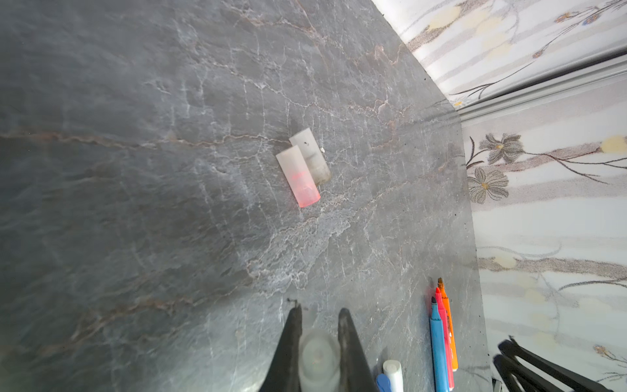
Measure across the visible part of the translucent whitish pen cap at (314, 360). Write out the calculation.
Physical size ≈ 1.2 cm
Edge pixels: (299, 360), (339, 360)
Apparent size = 339 - 299 = 40 px
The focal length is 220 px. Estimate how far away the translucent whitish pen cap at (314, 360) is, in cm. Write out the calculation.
Distance from the camera = focal length * physical size / apparent size = 220 * 1.2 / 40 = 6.6 cm
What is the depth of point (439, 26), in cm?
37.1
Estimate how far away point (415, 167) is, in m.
0.31
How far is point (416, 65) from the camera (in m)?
0.37
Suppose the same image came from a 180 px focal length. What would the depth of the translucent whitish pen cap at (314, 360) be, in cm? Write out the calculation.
Distance from the camera = focal length * physical size / apparent size = 180 * 1.2 / 40 = 5.4 cm
